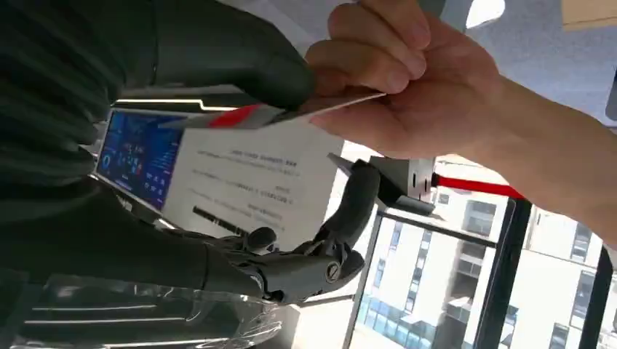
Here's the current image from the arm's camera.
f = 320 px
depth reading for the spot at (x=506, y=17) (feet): 4.9
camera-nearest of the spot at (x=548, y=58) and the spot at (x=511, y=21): spot at (x=511, y=21)
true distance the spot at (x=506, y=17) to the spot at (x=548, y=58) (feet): 1.7
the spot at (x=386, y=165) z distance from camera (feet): 3.7
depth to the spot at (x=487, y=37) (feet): 5.6
